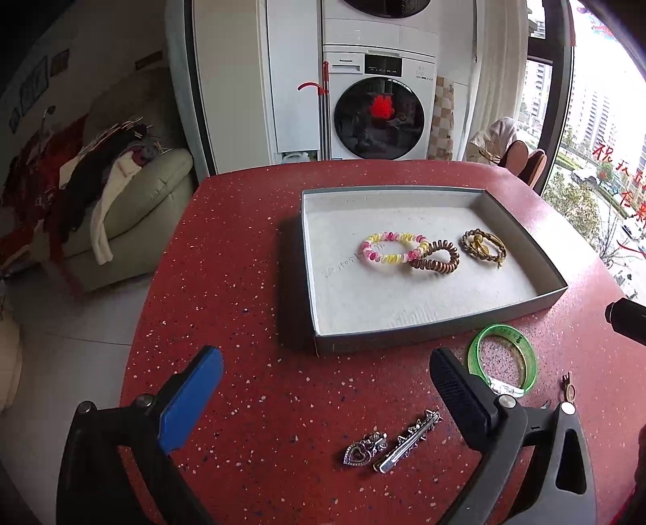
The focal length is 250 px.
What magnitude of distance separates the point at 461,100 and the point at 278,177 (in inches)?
58.01

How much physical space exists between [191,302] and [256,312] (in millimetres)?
77

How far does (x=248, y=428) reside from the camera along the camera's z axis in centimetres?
15.2

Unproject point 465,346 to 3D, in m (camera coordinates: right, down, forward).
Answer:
(0.124, 0.062, 0.190)

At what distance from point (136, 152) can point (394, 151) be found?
129.2 centimetres

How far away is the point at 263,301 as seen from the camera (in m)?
0.23

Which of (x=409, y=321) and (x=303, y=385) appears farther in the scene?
(x=409, y=321)

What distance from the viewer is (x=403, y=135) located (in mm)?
1159

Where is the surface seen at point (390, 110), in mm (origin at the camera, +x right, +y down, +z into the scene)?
(334, -858, 1052)

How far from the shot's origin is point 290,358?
0.19 m

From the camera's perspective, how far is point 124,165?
68.3cm

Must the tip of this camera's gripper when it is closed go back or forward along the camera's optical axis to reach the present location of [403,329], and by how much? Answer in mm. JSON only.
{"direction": "forward", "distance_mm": 37}

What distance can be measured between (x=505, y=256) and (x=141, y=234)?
1045mm

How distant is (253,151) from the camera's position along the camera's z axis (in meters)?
0.93

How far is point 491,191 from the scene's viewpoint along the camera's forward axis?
0.40 meters

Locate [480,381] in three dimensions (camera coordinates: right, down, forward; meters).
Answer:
(0.058, 0.040, 0.075)

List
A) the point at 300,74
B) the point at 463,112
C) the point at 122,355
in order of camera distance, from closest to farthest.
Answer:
the point at 122,355, the point at 300,74, the point at 463,112

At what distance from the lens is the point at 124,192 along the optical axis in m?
0.65

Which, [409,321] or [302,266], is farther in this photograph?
[302,266]

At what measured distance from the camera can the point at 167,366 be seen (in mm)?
184

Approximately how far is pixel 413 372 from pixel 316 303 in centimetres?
10.4

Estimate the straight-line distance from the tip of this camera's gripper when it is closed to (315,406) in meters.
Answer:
0.07

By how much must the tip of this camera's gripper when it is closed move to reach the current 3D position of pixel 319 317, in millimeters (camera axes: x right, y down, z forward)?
(-5, 1, 85)

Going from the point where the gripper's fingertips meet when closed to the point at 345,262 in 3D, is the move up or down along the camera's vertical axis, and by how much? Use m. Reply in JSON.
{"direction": "up", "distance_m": 0.049}

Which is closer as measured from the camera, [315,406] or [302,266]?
[315,406]

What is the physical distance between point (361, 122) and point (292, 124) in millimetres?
361

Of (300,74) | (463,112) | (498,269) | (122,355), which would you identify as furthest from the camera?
(463,112)
